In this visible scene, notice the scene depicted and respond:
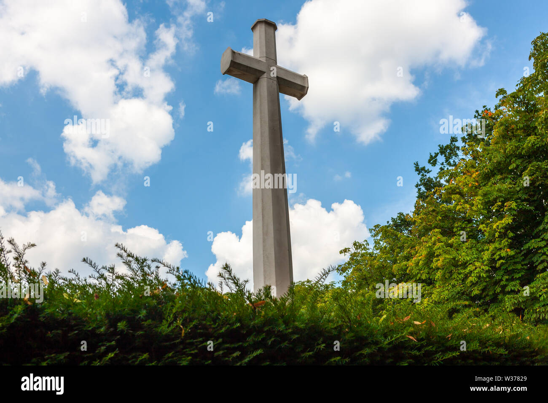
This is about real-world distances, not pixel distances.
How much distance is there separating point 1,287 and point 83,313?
546 millimetres

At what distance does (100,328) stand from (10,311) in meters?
0.49

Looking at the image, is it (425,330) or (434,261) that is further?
(434,261)

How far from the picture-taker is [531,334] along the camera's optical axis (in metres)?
4.66

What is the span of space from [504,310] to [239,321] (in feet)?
40.6

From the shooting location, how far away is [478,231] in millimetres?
14812

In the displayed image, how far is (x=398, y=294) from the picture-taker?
7258 millimetres

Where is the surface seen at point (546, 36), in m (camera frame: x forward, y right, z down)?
(13.16, 8.54, -5.16)

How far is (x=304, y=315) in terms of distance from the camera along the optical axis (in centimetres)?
301

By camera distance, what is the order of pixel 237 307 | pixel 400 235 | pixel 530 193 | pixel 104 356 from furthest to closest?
1. pixel 400 235
2. pixel 530 193
3. pixel 237 307
4. pixel 104 356

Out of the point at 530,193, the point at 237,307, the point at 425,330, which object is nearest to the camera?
the point at 237,307

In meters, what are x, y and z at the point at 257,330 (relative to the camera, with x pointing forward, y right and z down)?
(2.72, -0.10, 0.83)

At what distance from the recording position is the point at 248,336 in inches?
106

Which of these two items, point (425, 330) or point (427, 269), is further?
point (427, 269)

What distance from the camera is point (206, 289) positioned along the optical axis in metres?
2.92

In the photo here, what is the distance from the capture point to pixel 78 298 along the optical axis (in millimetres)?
2797

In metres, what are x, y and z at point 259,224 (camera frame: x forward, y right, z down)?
(6.18, -0.21, 0.33)

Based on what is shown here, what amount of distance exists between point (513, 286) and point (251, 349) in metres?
12.5

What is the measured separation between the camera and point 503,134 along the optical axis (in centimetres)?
1461

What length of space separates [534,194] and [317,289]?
13562 millimetres

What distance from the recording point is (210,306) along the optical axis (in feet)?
8.99

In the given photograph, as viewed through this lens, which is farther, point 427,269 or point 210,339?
point 427,269

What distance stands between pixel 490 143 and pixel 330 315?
56.2 feet
